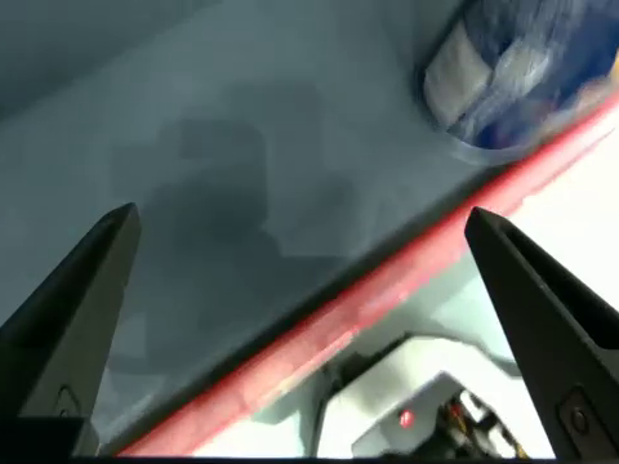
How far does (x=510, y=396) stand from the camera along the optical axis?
0.952 metres

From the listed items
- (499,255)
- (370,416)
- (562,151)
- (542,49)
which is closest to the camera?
(499,255)

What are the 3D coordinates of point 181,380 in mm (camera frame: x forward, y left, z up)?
(164, 51, -60)

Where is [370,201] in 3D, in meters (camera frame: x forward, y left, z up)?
(0.191, -0.027, 0.013)

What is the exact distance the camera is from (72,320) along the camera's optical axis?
8.2 cm

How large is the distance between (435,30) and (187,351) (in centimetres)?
19.1

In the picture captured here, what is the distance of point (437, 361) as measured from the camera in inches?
36.25

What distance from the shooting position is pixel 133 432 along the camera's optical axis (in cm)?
15.9

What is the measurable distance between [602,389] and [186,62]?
196 mm

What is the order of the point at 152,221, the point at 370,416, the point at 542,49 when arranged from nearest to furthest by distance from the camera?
the point at 542,49 < the point at 152,221 < the point at 370,416

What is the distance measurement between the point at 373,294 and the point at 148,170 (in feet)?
0.380

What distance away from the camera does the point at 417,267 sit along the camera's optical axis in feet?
0.667

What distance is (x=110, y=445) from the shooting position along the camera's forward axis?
0.156 meters

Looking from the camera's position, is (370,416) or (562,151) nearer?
(562,151)

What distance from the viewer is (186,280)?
174 mm

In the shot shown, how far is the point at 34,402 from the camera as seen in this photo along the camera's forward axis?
0.066 m

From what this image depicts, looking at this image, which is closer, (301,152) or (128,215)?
(128,215)

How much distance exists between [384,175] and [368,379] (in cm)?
76.5

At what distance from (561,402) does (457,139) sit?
0.137m

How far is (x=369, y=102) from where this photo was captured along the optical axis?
0.666ft

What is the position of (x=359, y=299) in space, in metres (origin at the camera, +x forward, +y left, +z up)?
(0.192, -0.022, -0.030)

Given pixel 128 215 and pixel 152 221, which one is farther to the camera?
pixel 152 221

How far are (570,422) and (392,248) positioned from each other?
0.107m
